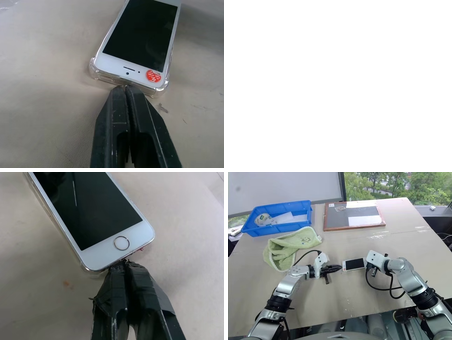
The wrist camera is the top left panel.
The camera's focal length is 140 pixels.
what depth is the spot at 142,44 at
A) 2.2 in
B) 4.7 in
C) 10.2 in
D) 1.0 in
B)
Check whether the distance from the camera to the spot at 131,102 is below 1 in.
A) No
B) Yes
A)
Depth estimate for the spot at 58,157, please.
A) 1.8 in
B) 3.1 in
B)
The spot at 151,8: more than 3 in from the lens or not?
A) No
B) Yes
B)
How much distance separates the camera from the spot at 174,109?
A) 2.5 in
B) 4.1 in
B)
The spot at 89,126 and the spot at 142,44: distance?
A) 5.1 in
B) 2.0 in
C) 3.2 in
C)
